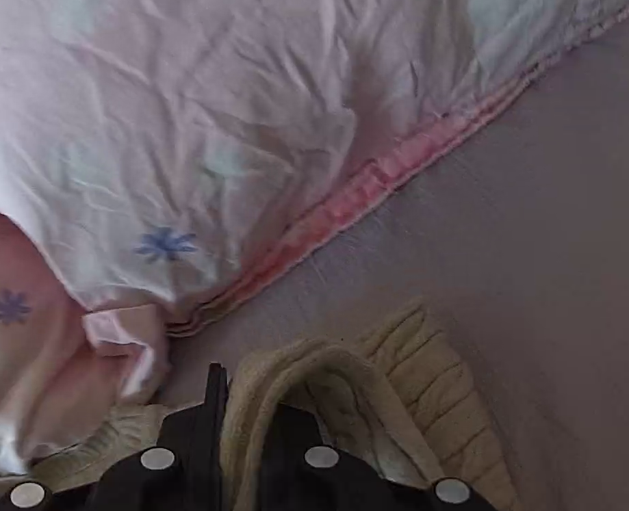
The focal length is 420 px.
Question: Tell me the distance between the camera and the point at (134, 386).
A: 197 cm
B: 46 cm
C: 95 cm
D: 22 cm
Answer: D

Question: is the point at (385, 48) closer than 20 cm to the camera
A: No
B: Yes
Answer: B

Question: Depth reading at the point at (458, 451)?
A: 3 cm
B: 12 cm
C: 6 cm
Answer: B

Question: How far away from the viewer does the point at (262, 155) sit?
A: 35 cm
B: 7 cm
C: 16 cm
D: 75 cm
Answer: C

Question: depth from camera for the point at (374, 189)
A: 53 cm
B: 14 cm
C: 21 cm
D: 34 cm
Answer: C

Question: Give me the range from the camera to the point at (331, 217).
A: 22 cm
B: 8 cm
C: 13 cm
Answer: A

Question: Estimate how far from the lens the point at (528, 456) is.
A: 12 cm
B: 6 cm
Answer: A

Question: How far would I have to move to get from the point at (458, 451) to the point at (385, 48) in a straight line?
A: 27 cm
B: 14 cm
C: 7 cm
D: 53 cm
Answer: B

